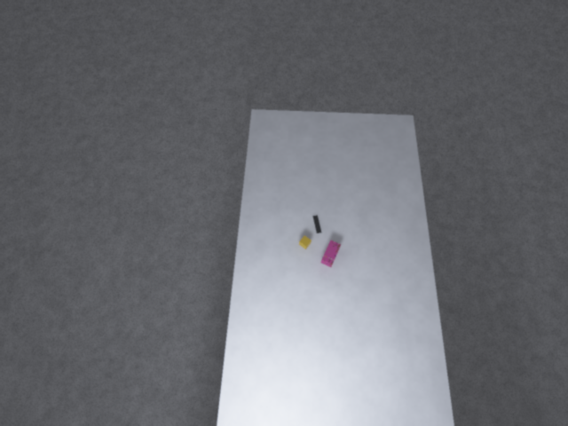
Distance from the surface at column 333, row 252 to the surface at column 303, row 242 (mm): 100 millimetres
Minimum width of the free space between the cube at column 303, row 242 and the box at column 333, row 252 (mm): 56 millimetres
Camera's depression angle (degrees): 65 deg
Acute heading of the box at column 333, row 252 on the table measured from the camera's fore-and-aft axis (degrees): 26 deg
